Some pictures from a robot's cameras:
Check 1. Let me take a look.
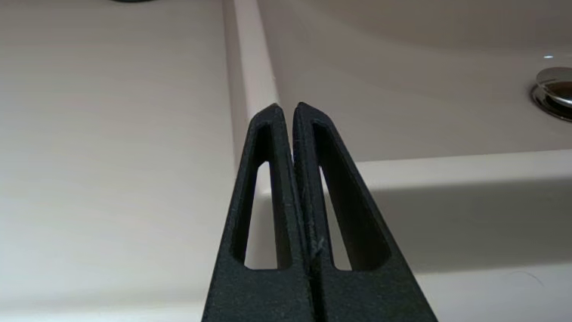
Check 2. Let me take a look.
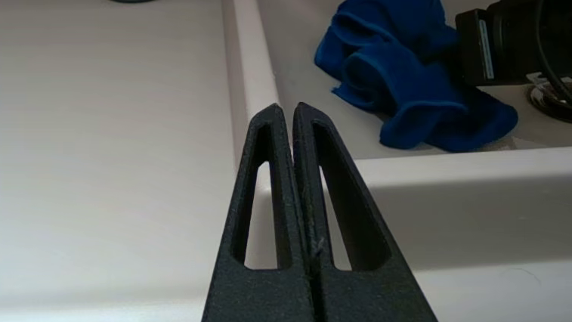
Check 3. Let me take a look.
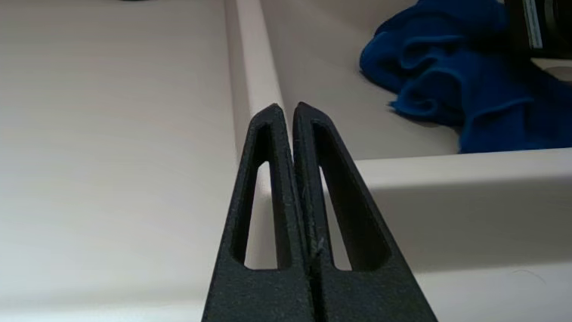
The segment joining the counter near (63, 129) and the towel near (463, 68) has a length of 0.271m.
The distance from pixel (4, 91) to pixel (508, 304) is 0.330m.
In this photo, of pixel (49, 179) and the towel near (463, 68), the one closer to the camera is pixel (49, 179).
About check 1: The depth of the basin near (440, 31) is 0.500m.
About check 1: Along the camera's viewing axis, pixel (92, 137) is 0.297m out.
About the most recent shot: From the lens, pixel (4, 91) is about 0.328m away.
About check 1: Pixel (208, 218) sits 0.252m from the camera.
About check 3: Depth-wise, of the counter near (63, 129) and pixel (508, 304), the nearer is pixel (508, 304).
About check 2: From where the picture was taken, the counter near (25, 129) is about 0.300m away.
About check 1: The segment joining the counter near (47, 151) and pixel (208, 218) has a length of 0.114m.
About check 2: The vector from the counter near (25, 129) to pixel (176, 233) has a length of 0.137m.
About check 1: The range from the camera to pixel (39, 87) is 0.335m.
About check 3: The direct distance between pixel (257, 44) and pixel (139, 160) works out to 0.099m.
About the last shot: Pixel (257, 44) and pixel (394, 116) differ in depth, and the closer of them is pixel (257, 44).
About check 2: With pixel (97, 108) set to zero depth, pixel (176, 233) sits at -0.076m.
